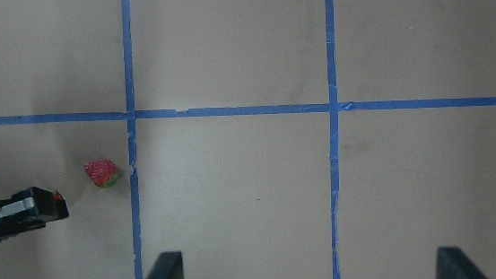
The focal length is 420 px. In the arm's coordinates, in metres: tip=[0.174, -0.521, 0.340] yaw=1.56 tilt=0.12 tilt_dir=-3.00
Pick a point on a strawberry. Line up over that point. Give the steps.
Strawberry: pixel (104, 172)
Spot straight below the gripper: (294, 160)
Gap right in the image ≈ -0.219 m
Gap up in the image ≈ -0.006 m
Image right, in the arm's axes = (cos(yaw), sin(yaw)) = (cos(1.56), sin(1.56)) = (0.011, 1.000)
Image up, in the arm's axes = (-sin(yaw), cos(yaw)) = (-1.000, 0.011)
Move = gap right · image right + gap up · image up = -0.219 · (0.011, 1.000) + (-0.006) · (-1.000, 0.011) = (0.004, -0.219) m
Goal = tip + move = (0.174, -0.521) + (0.004, -0.219) = (0.178, -0.740) m
Distance to move = √(0.004² + (-0.219)²) = 0.219 m
Lined up before the move (within 0.02 m)? 0.219 ≥ 0.02, so no
